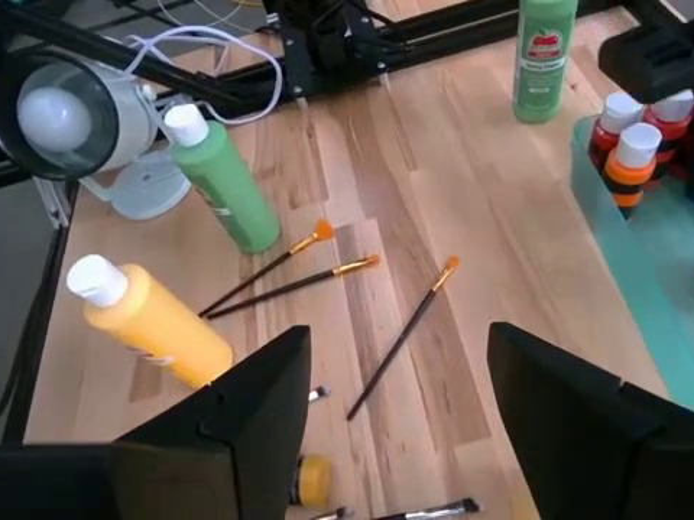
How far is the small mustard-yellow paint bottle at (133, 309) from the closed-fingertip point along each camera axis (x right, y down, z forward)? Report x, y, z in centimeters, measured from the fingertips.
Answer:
(-16.2, 1.4, 19.8)
